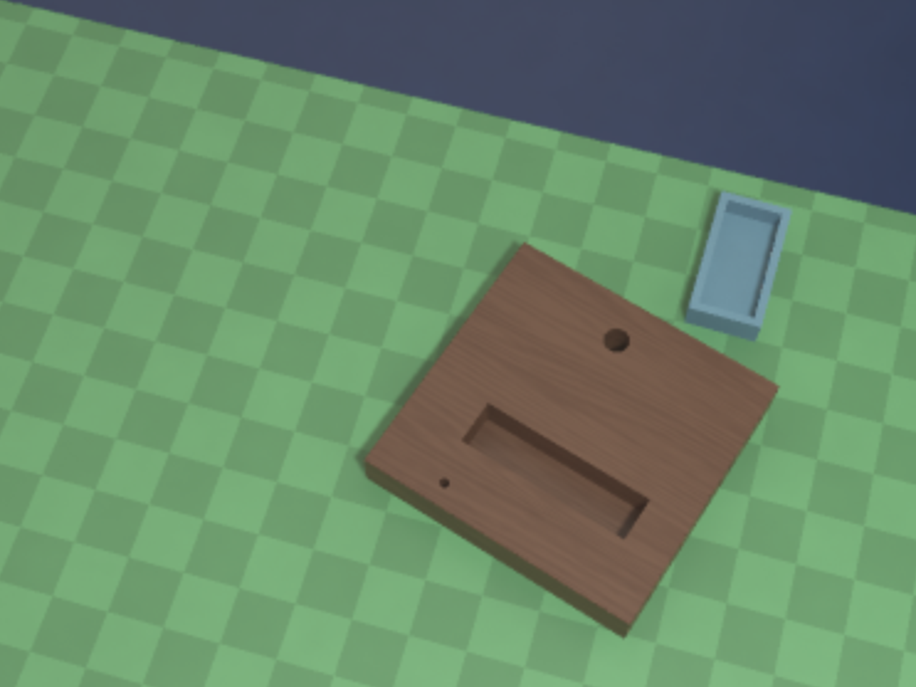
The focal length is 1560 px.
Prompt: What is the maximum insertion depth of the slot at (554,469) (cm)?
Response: 2.2 centimeters

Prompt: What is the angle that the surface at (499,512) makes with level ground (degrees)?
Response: 0°

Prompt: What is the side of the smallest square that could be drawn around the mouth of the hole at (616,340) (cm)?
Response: 1.5 centimeters

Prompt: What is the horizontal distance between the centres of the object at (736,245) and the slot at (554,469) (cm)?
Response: 17.4 centimeters

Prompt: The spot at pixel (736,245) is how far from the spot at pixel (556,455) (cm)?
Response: 17.4 centimeters

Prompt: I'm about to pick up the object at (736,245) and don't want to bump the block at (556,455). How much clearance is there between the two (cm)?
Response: 1.9 centimeters

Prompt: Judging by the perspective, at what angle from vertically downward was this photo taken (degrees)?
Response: 26°

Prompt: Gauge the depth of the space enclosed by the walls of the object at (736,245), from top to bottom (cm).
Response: 1.3 centimeters

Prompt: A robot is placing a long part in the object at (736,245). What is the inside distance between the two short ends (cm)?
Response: 7.1 centimeters

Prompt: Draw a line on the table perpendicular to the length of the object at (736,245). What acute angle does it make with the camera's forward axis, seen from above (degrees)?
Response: 73°

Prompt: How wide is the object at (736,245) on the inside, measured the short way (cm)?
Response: 3.2 centimeters

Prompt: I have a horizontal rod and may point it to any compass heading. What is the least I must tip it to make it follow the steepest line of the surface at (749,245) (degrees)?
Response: 0°

